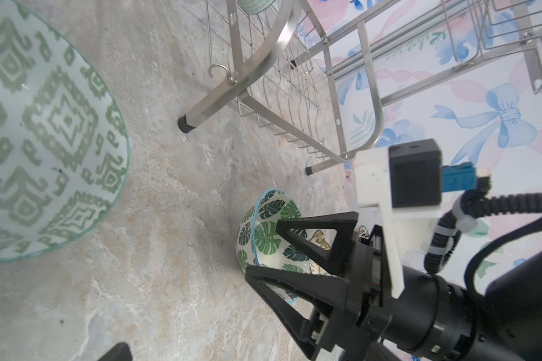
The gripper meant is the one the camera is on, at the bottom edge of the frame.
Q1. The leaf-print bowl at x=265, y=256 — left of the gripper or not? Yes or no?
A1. No.

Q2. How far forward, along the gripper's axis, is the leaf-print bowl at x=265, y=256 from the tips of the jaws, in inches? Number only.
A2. 8.1

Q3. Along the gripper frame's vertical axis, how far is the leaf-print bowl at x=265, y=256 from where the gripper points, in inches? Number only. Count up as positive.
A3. -4.0

